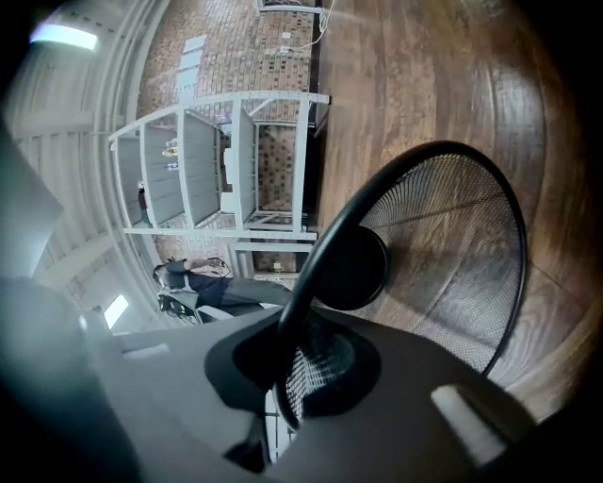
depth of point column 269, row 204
58.8 in.

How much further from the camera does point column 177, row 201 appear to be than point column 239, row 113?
20.8 in.

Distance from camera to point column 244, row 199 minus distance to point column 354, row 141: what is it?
22.4 in.

